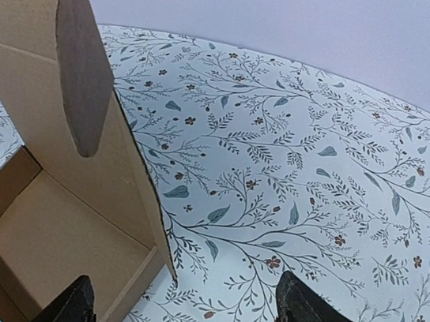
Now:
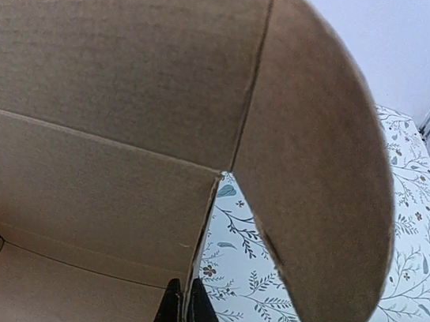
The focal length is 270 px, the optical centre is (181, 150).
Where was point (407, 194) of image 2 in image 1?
[412, 230]
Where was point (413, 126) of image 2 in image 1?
out of view
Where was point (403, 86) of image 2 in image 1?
out of view
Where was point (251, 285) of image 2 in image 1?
[168, 295]
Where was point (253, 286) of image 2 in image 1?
[169, 296]
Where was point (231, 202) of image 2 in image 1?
[179, 205]
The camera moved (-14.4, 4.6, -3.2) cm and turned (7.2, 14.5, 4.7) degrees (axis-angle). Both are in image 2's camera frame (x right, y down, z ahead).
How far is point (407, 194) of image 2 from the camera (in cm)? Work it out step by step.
In image 1: (412, 230)
Lens distortion: too large to triangulate
Depth ≈ 35.3 cm
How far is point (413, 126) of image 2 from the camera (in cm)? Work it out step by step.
In image 1: out of view, so can't triangulate
Depth ≈ 48.4 cm
